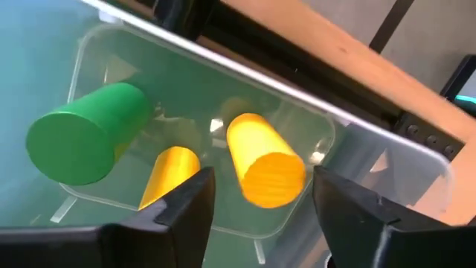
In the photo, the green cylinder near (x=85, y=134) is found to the left of the gripper.
